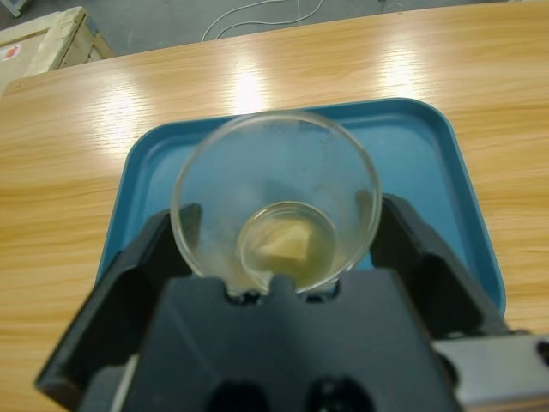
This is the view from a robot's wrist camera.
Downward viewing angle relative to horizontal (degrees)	63
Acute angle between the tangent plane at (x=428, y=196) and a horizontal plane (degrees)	1
